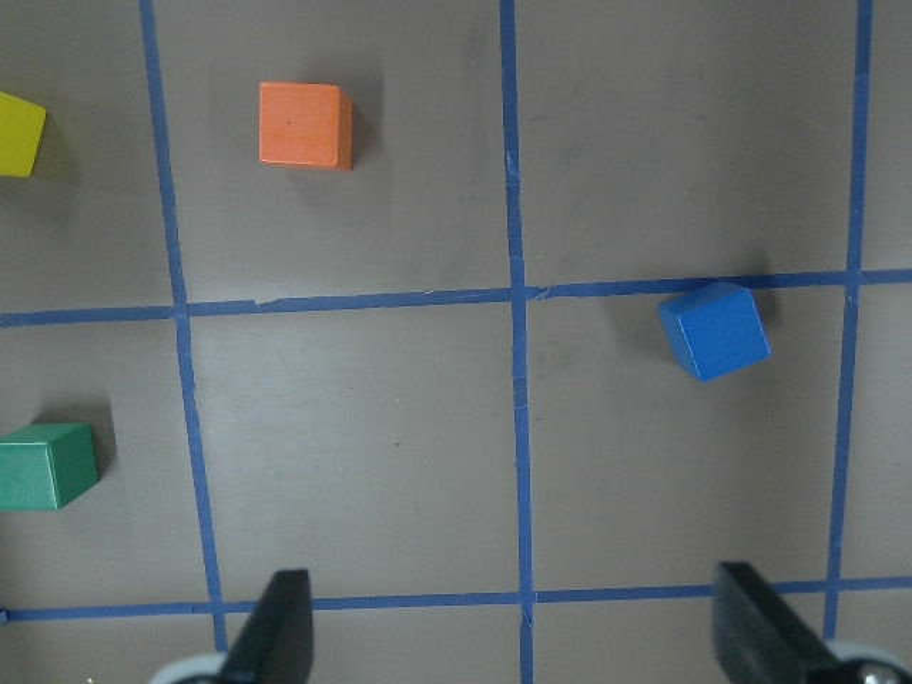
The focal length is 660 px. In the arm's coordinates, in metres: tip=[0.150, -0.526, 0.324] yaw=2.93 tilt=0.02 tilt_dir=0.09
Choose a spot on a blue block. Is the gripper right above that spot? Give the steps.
Blue block: at (714, 327)
Where the gripper would land: (485, 368)
Gap right in the picture ≈ 0.145 m
Gap up in the picture ≈ 0.033 m
Picture right, in the arm's axes = (cos(yaw), sin(yaw)) = (cos(2.93), sin(2.93)) = (-0.978, 0.210)
Picture up, in the arm's axes = (-sin(yaw), cos(yaw)) = (-0.210, -0.978)
Move = gap right * picture right + gap up * picture up = 0.145 * (-0.978, 0.210) + 0.033 * (-0.210, -0.978) = (-0.149, -0.002) m
Target = tip + move = (0.150, -0.526) + (-0.149, -0.002) = (0.001, -0.528) m
Length of the move = sqrt((-0.149)^2 + (-0.002)^2) = 0.149 m
Lined up (within 0.02 m)? 0.149 >= 0.02, so no
